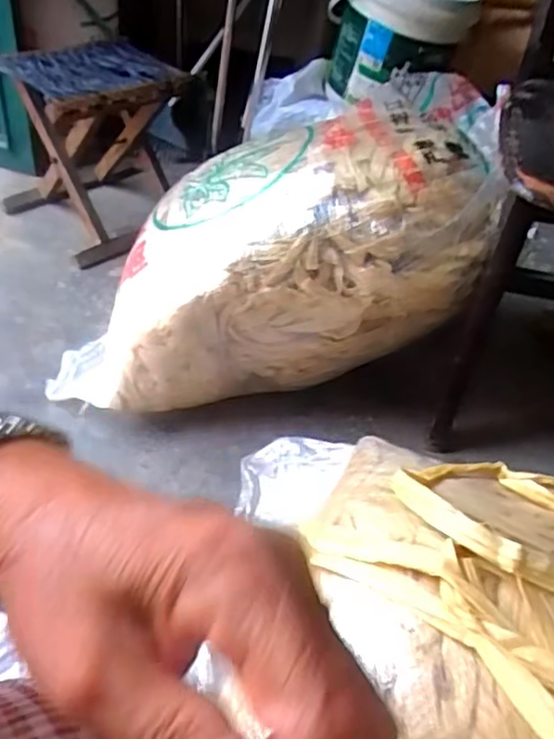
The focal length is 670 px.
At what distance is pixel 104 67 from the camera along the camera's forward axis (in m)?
1.23

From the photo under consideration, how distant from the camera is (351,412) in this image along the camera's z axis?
1.04m

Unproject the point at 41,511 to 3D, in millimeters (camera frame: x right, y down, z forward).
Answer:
(-63, 38, 177)

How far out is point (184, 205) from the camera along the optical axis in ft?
3.06

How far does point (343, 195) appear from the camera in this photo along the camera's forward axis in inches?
31.73

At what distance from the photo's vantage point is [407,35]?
1.38m

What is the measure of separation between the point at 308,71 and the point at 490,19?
572mm

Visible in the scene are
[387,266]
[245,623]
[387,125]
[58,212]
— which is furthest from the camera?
[58,212]

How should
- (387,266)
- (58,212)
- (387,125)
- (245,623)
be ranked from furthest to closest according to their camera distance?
(58,212), (387,125), (387,266), (245,623)

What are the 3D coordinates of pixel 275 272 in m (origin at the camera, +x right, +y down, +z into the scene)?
(-0.002, -0.118, 0.818)

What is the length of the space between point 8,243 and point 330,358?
0.71 metres

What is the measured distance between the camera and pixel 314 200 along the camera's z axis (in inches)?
32.48

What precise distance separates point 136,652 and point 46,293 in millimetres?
1085

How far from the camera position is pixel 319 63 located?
1511 mm

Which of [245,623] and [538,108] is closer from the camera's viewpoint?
[245,623]

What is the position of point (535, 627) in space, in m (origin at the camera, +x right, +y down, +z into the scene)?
(0.192, 0.191, 0.491)

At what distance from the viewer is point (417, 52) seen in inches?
56.30

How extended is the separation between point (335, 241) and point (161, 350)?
26.4cm

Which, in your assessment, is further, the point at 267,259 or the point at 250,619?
the point at 267,259

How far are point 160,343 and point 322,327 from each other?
21.1cm

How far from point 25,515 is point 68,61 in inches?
50.10

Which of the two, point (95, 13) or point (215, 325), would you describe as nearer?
point (215, 325)

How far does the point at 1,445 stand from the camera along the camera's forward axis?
0.20 m
